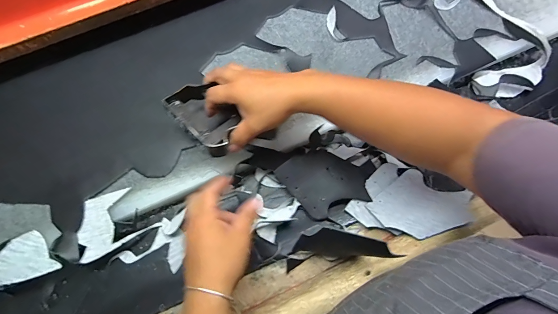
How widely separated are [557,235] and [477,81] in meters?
0.371

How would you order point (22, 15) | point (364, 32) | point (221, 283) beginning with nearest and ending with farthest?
point (221, 283) → point (22, 15) → point (364, 32)

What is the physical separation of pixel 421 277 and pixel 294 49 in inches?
15.36

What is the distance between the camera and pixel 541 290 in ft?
0.630

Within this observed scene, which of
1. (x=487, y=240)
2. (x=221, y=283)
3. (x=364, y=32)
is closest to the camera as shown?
(x=487, y=240)

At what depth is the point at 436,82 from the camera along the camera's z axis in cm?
49.0

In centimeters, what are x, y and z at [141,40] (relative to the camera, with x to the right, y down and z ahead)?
(-22.9, -19.4, 50.0)

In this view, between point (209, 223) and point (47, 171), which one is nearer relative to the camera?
point (209, 223)

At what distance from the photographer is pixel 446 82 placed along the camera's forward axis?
492 mm

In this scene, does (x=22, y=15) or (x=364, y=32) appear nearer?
(x=22, y=15)

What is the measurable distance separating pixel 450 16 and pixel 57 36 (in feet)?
2.060

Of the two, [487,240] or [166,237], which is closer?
[487,240]

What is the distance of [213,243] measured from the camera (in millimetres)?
325

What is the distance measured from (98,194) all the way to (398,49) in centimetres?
52.2

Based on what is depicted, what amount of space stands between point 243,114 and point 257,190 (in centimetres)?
14.2

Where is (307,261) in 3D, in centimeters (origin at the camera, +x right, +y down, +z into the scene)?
(4.1, 15.2, 43.7)

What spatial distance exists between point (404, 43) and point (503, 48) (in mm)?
164

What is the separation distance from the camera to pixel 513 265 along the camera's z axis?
0.710 ft

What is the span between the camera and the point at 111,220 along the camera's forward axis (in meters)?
0.426

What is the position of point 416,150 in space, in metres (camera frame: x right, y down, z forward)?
(0.156, -0.007, 0.341)

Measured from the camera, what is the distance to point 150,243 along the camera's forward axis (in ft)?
1.487

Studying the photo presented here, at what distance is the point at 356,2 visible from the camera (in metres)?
0.526

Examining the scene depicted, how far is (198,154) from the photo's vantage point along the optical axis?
1.488 feet
